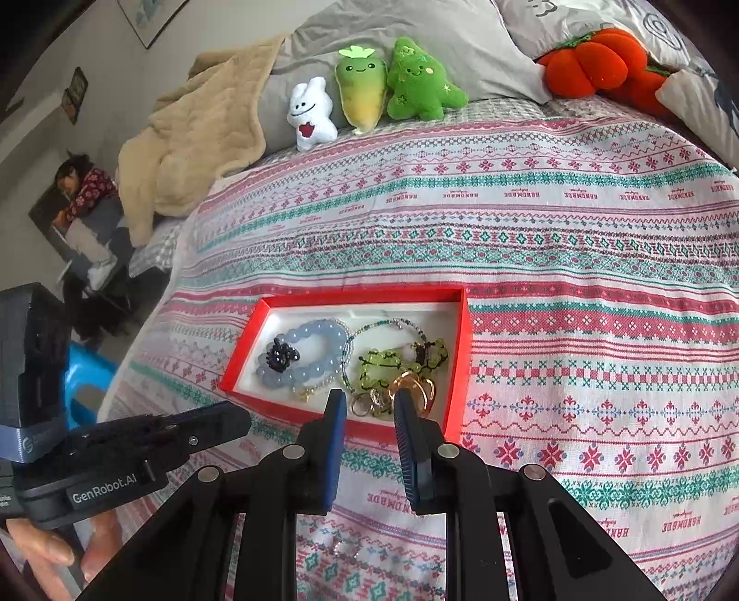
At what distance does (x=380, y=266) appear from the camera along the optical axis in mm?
263

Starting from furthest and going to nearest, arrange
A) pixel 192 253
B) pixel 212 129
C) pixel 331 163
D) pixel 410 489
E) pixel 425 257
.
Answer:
1. pixel 212 129
2. pixel 192 253
3. pixel 331 163
4. pixel 425 257
5. pixel 410 489

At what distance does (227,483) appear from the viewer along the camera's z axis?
0.215 feet

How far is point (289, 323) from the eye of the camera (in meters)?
0.23

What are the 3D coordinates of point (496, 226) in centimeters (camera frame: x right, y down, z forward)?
(12.3, -9.8, 24.9)

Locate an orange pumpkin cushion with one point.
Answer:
(596, 60)

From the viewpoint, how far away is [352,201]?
0.35 m

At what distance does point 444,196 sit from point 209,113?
35.04 inches

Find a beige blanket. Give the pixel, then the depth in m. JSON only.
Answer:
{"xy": [199, 134], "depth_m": 0.655}

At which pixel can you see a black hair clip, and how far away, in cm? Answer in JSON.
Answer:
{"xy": [282, 356], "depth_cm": 20.5}

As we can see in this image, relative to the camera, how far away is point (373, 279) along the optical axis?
262 millimetres

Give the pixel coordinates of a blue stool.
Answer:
[83,379]

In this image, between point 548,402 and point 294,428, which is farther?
point 294,428

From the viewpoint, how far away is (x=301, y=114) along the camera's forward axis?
496mm

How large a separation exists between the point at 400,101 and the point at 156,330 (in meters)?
0.63

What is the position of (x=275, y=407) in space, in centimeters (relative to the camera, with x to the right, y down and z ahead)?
(-6.6, 5.6, 18.3)

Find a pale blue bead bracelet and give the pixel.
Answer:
(319, 365)

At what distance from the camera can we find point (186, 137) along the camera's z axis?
0.67m

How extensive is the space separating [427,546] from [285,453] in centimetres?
12.6

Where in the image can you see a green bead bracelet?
[379, 370]

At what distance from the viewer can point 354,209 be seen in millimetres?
345

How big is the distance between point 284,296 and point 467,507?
212 millimetres

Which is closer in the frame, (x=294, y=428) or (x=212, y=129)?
(x=294, y=428)
